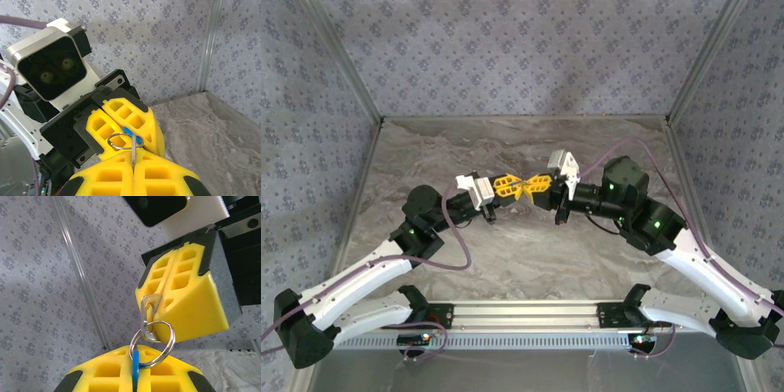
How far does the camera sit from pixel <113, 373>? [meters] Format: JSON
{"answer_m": 0.073}
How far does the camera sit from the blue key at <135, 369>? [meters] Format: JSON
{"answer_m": 0.065}
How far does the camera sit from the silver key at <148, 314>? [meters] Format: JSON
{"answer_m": 0.087}
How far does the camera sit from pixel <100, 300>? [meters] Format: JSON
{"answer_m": 0.899}
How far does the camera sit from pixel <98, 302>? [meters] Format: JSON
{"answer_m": 0.909}
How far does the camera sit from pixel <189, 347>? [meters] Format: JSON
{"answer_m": 0.771}
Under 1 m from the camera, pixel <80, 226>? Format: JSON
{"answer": true}
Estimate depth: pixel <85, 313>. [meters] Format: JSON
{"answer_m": 0.889}
